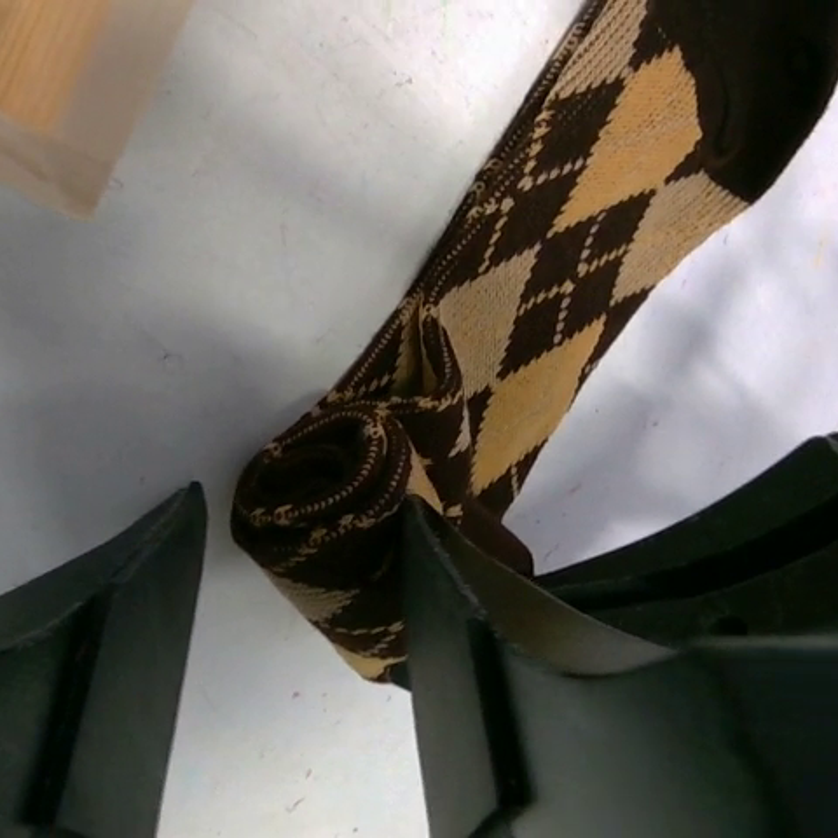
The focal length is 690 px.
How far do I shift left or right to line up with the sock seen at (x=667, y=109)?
right: 9.2cm
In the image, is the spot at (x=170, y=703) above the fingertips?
no
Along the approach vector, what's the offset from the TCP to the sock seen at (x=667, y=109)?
9.2cm
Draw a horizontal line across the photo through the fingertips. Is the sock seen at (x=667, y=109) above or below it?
above
